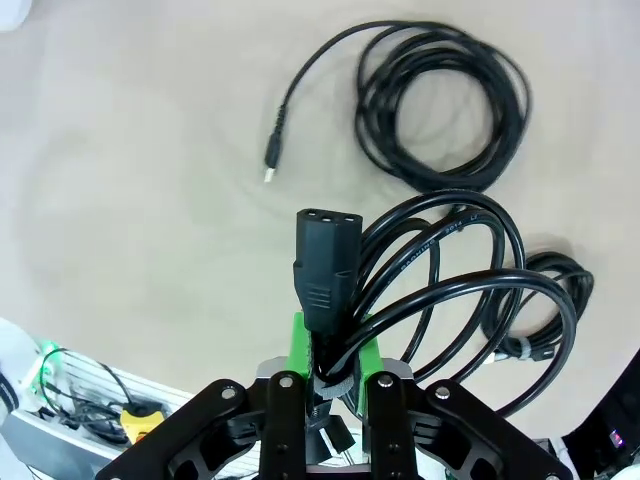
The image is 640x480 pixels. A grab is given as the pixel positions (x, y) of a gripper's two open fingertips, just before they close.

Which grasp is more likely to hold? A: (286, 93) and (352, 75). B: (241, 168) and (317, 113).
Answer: B

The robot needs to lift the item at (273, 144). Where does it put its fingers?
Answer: [[256, 138], [295, 145]]

